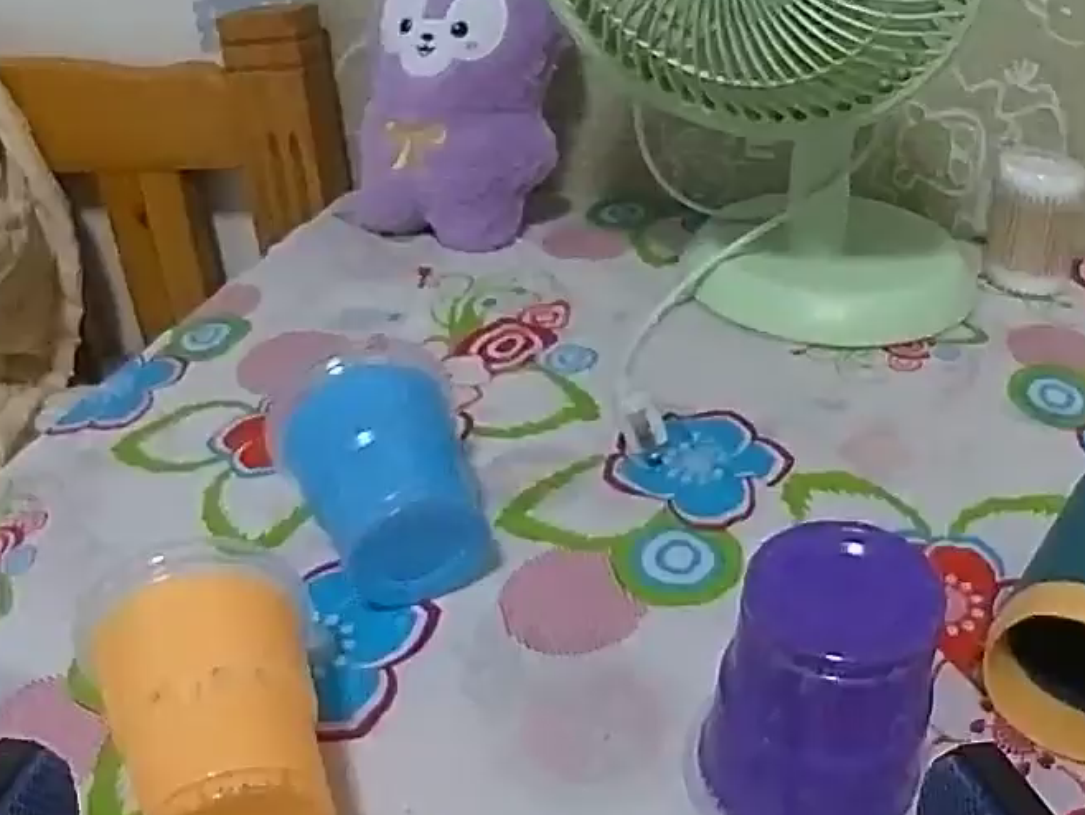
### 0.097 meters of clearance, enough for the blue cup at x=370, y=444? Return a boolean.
True

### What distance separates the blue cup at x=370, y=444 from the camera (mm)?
352 millimeters, roughly.

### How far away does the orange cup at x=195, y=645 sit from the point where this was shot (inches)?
Maybe 10.6 inches.

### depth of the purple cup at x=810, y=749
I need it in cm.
24.2 centimeters from the camera.

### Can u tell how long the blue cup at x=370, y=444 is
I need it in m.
It's 0.097 meters long.

